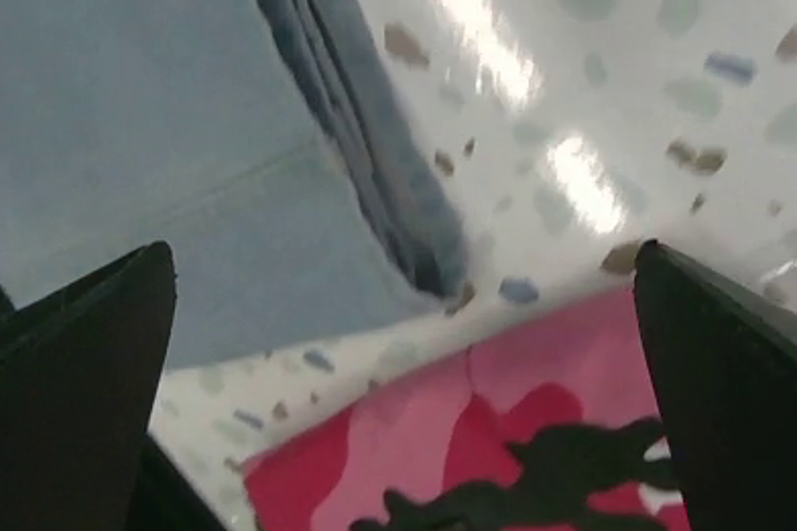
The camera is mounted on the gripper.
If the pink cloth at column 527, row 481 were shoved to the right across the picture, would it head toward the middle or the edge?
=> the edge
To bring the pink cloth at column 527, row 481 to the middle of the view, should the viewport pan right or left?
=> right
